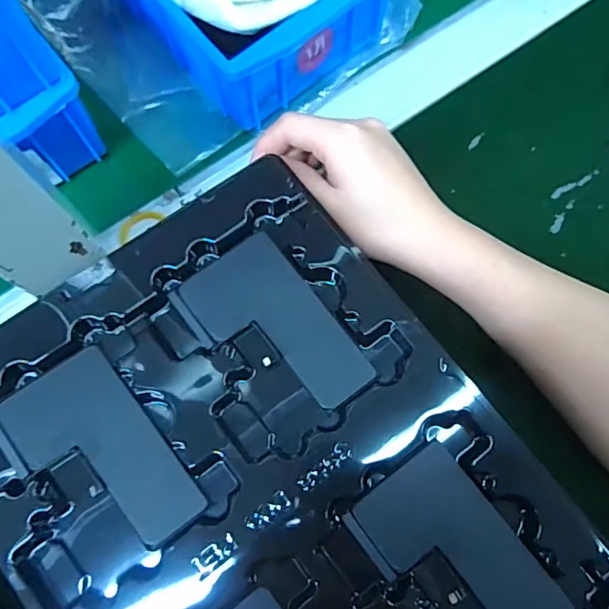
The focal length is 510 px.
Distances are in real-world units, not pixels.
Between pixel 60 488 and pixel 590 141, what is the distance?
1.221 ft

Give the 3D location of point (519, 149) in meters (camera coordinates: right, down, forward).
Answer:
(0.144, -0.101, 0.342)

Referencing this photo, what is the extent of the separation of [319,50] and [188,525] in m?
0.29

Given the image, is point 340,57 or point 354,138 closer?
point 354,138

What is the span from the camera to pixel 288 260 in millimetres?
263

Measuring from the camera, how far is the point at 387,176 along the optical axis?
27.2cm

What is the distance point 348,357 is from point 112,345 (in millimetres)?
114

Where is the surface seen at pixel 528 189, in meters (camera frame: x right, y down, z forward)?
(0.147, -0.074, 0.333)

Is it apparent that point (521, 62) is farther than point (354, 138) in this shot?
Yes

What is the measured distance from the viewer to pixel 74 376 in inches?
9.69

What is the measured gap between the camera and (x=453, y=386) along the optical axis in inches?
9.17

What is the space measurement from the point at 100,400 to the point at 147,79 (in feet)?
0.77

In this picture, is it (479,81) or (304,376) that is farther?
(479,81)

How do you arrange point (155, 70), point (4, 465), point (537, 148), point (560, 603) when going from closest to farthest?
point (560, 603)
point (4, 465)
point (537, 148)
point (155, 70)

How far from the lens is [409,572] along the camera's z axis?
8.38 inches

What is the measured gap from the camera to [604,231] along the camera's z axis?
0.32m

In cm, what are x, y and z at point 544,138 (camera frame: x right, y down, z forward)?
(16.1, -10.9, 34.3)

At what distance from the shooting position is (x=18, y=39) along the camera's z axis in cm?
26.1

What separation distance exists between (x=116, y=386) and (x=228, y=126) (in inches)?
7.74

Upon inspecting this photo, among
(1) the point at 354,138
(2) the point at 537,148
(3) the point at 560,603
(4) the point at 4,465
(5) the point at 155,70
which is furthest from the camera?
(5) the point at 155,70

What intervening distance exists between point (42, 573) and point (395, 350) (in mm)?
187

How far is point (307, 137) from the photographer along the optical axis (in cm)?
28.6

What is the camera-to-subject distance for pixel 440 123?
349 millimetres
